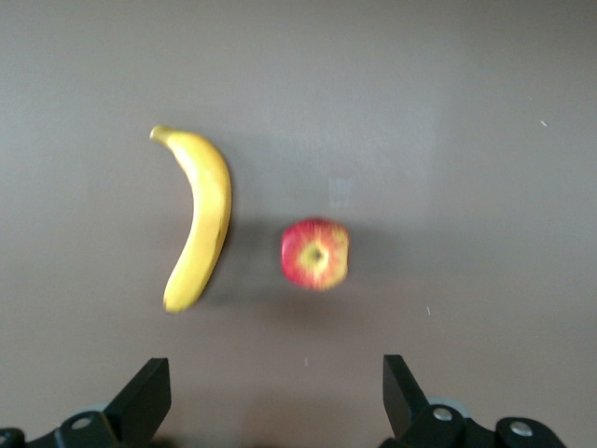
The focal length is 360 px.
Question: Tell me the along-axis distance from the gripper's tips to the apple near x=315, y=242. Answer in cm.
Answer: ~17.3 centimeters

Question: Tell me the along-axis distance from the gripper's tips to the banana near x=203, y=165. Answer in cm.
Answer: ~18.8 centimeters

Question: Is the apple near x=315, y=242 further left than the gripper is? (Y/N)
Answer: N

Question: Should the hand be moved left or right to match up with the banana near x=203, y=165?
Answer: left

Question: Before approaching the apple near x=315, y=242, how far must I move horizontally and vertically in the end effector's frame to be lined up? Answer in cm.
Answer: right: 2.3 centimeters / up: 3.4 centimeters

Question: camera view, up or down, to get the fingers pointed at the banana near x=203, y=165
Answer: up

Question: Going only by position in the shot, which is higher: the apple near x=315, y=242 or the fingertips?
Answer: the apple near x=315, y=242

